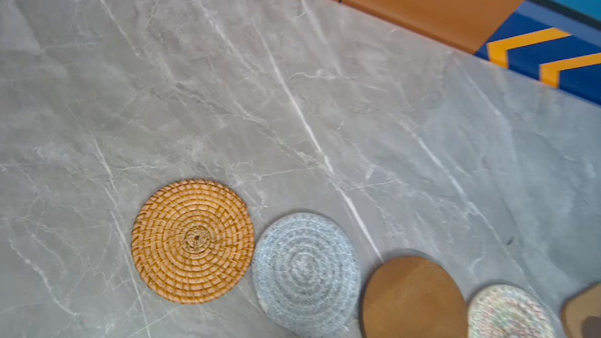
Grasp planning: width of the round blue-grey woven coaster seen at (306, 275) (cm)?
About 10.1 cm.
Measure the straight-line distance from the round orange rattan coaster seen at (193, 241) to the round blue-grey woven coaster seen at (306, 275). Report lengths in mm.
I get 107 mm.
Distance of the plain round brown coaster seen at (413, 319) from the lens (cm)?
Depth: 31.8 cm.
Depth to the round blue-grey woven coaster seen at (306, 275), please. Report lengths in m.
I'd say 0.316 m.
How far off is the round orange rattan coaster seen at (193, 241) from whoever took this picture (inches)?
I'd say 12.1 in.
